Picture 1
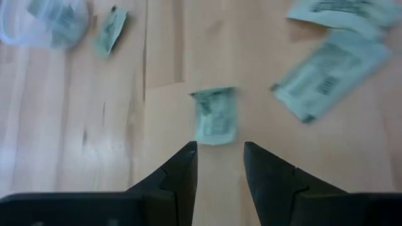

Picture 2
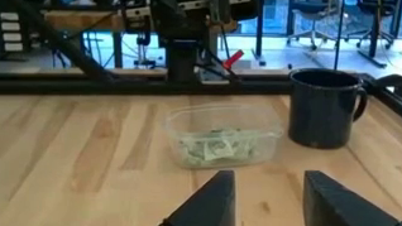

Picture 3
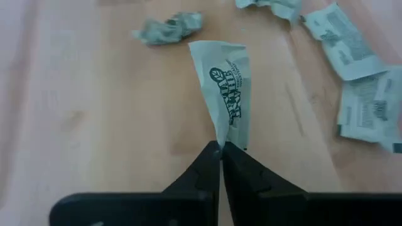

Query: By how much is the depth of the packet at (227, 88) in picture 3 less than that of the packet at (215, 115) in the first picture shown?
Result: 0.049 meters.
